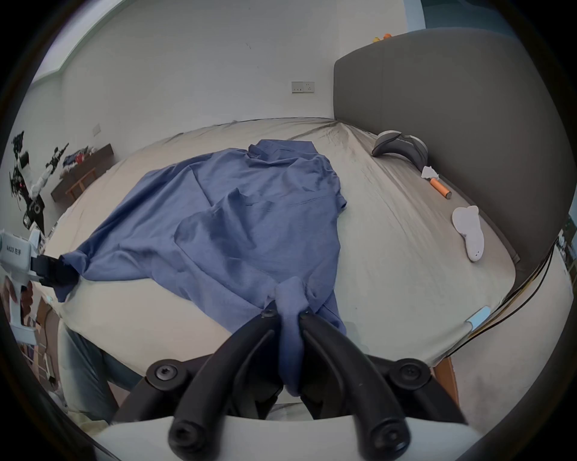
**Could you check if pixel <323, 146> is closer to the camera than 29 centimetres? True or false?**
False

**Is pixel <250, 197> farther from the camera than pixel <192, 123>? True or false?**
False

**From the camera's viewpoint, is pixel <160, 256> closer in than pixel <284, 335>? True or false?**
False

